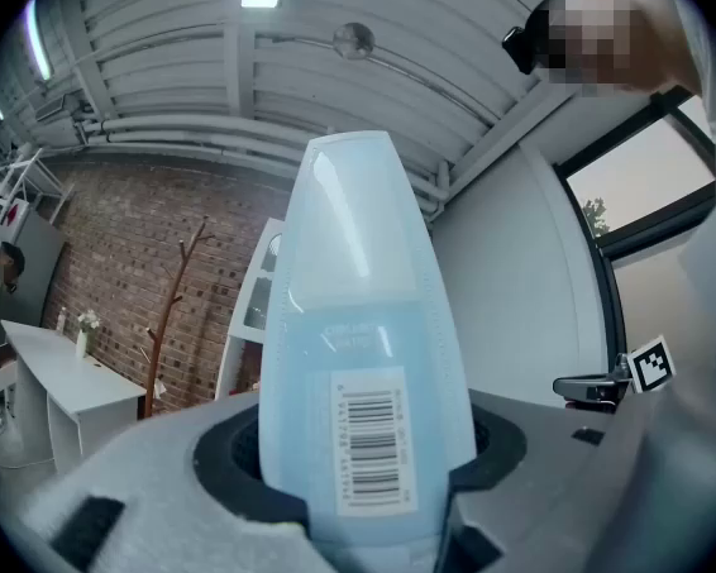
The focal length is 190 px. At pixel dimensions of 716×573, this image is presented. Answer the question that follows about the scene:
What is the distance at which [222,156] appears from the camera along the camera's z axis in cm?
130.9

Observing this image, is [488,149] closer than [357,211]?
No

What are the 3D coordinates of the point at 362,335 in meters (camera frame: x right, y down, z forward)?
(0.002, 0.018, 0.068)

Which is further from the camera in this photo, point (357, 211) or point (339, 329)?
point (357, 211)

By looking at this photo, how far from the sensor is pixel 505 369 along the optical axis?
2.631 feet

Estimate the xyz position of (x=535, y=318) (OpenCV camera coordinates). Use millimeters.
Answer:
(883, 154, 732)

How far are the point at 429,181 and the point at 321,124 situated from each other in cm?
107.3

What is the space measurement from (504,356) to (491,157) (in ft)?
4.532

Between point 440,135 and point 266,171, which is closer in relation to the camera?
point 440,135

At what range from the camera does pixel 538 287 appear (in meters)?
0.756

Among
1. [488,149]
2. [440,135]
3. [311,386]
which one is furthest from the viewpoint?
[440,135]

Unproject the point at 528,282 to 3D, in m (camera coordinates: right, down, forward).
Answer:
(0.911, -0.025, 0.818)

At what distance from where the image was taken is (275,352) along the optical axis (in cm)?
6.7

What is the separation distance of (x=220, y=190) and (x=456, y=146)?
1953 mm

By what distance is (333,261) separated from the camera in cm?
8.5

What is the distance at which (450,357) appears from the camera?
0.209ft

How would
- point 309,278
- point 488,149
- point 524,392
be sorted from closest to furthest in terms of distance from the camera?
point 309,278
point 524,392
point 488,149

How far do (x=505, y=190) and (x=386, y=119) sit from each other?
103.7 cm

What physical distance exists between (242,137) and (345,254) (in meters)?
1.742

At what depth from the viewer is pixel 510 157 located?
3.367 feet

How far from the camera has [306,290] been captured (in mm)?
79

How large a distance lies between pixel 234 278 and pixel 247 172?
0.959 metres

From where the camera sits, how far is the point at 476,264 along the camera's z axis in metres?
1.204
